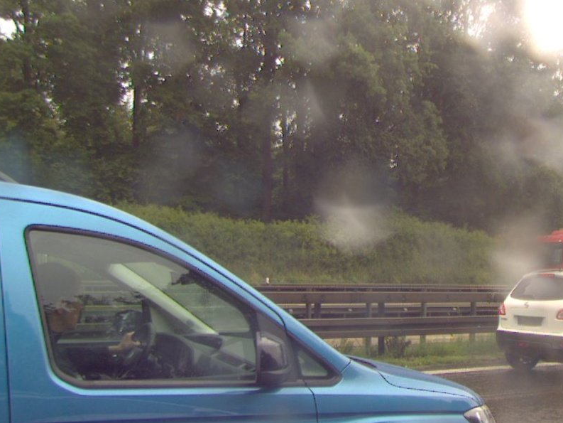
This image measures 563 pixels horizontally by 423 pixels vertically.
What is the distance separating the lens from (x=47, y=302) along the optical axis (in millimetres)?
2382

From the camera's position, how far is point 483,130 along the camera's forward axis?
61235mm

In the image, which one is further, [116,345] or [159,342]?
[159,342]

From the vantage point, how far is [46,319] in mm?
2250

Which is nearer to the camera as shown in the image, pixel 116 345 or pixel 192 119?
pixel 116 345

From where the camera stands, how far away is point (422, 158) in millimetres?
48791

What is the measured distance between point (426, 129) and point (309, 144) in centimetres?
1106

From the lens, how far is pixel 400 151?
157 feet

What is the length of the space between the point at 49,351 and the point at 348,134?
45349 millimetres

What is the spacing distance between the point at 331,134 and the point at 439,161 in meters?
9.19

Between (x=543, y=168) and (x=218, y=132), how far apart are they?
2797cm

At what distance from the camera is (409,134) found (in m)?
49.3

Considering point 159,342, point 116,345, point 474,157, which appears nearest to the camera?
point 116,345

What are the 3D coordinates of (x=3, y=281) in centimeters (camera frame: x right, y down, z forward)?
(-87, 21, 225)

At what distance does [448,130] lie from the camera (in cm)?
6190

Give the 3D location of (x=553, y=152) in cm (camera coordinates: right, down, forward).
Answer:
(2447, -509, 6183)

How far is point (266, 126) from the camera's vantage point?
1988 inches

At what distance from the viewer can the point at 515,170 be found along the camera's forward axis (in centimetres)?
5828

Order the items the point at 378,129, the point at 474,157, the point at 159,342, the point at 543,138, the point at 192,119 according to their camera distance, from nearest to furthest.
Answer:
the point at 159,342 < the point at 192,119 < the point at 378,129 < the point at 474,157 < the point at 543,138

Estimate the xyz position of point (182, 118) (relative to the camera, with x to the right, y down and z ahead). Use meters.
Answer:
(-6.42, -5.84, 47.61)

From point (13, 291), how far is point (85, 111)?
41.7 meters

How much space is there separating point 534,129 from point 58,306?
209ft

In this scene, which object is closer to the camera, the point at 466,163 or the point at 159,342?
the point at 159,342
